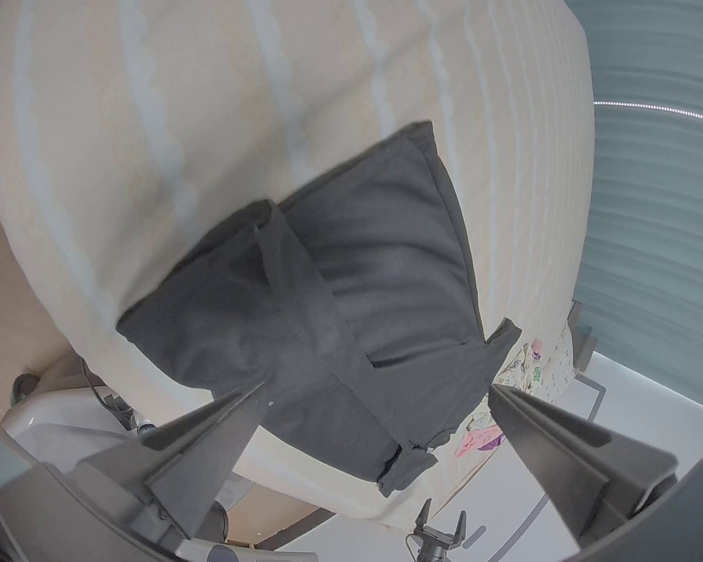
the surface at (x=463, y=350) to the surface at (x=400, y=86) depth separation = 18.1 centimetres.
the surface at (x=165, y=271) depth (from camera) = 12.5 centimetres.
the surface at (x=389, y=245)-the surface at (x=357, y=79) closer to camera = The surface at (x=357, y=79).
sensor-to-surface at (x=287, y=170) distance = 14.4 centimetres.
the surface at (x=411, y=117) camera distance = 17.4 centimetres.
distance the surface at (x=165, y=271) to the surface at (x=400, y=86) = 21.6 centimetres.
